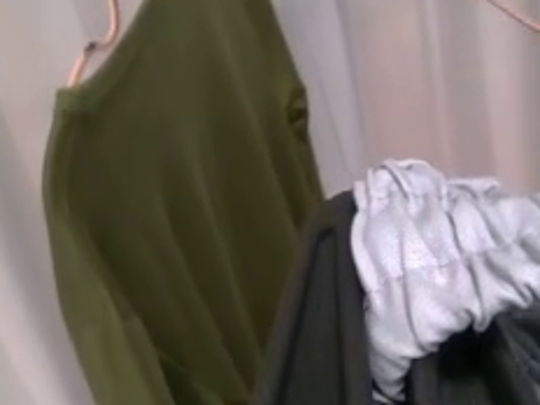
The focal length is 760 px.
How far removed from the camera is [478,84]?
141.1 centimetres

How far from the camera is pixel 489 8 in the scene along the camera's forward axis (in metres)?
1.37

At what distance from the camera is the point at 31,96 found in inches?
43.42

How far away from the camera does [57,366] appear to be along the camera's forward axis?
4.111 feet

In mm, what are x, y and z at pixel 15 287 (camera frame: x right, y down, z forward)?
(-396, 133, 1178)

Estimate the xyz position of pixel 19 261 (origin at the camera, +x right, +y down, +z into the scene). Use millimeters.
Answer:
(-383, 92, 1164)

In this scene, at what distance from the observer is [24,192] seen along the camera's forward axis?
1.14m

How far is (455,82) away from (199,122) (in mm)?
997

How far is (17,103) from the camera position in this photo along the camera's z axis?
3.612ft

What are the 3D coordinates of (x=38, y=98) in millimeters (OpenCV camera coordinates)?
(-334, -145, 1105)

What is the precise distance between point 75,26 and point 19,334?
488mm

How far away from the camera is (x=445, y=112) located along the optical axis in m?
1.40

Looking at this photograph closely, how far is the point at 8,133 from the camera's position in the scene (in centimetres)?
110.9

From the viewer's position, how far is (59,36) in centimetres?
109.1
